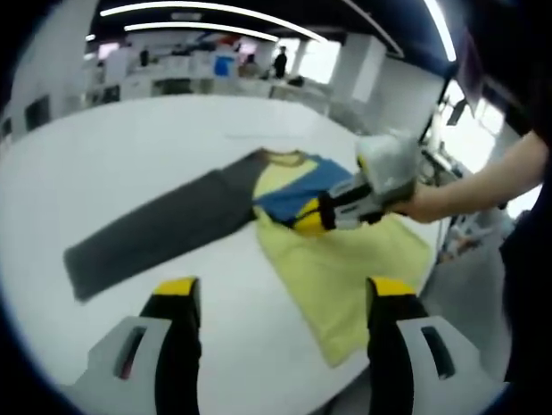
**Question:** is the tan collar near (284,154) closer than 36 cm to the camera
**Answer:** Nope

**Question:** Depth estimate for the white table near (123,152), please. Roughly is fine. Tell me briefly.
**Answer:** Roughly 33 cm from the viewpoint.

**Question:** quick check: pixel (150,148) or pixel (149,184) closer to cam? Tell me briefly.
**Answer:** pixel (149,184)

**Question:** Distance from the tan collar near (284,154) to pixel (187,50)? Roughly is fine. Tell me briefly.
**Answer:** About 603 cm apart.

**Question:** How far away from the viewer does the blue sleeve near (288,198) sit? Roughly is fine. Tell me briefly.
**Answer:** 34 cm or so.

